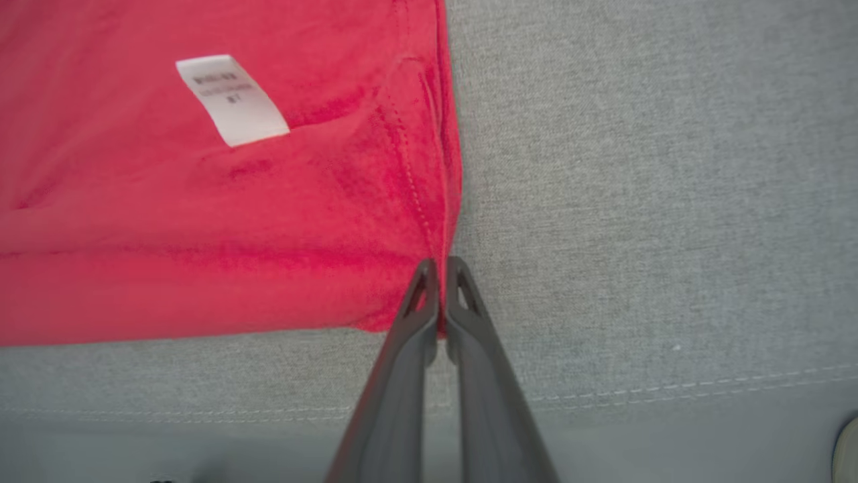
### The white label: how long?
1.4in

